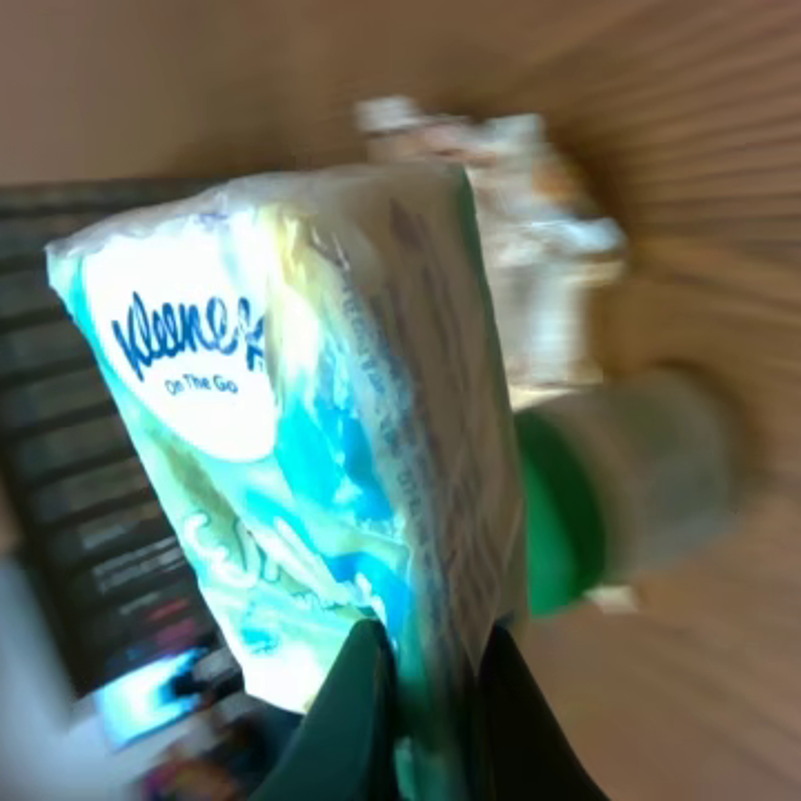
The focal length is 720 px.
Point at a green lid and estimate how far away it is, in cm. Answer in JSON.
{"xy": [566, 552], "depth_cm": 20.7}
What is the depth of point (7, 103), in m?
0.825
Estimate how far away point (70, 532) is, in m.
0.513
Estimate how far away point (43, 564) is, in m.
0.504
